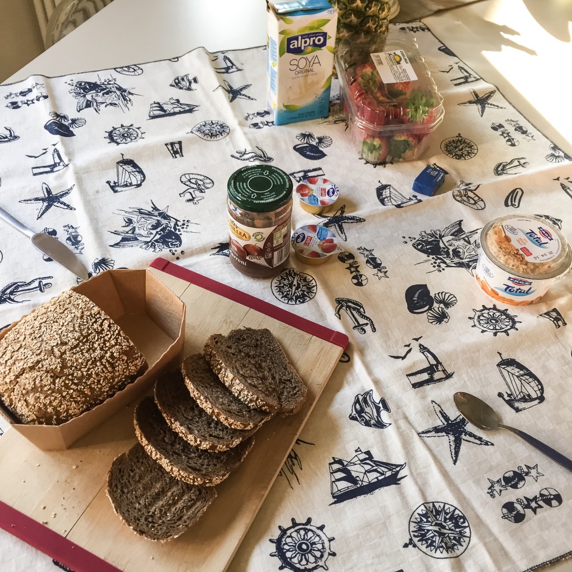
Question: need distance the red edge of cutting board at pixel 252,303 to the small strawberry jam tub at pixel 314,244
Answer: 9.7 cm

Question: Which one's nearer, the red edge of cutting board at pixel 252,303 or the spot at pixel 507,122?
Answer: The red edge of cutting board at pixel 252,303

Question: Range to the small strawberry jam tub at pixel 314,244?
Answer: 82.9 cm

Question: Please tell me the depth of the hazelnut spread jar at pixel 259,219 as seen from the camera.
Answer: 74.6 cm

